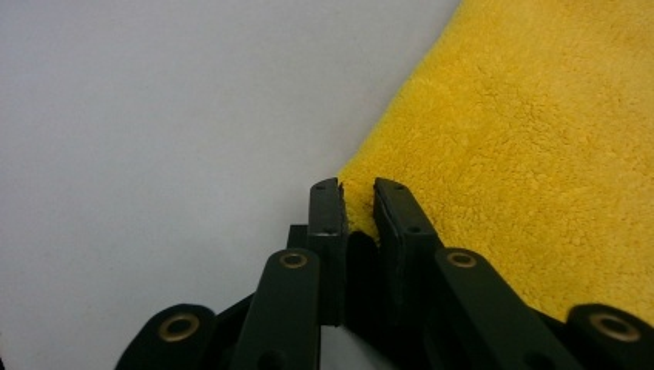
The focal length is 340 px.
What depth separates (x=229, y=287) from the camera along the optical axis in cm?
10.8

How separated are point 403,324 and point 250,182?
0.244 ft

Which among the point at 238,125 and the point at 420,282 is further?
the point at 238,125

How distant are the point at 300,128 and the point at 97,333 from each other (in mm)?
97

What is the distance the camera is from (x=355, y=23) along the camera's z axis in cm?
16.7

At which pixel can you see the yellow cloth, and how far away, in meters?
(523, 145), 0.119 meters

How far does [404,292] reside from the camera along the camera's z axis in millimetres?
76

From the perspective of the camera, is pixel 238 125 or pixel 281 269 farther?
pixel 238 125

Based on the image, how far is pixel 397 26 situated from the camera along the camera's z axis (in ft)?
0.553

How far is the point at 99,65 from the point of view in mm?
144

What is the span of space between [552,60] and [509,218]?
0.268 ft

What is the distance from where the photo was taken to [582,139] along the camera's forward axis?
0.379 feet

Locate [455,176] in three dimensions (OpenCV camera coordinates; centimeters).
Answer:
(4.4, -0.3, 11.4)

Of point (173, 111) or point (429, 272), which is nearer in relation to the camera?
point (429, 272)

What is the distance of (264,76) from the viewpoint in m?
0.148

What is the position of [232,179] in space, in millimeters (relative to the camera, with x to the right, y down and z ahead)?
(-35, -2, 125)

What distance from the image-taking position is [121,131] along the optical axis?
13.1cm

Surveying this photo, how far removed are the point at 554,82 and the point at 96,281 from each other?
7.16 inches
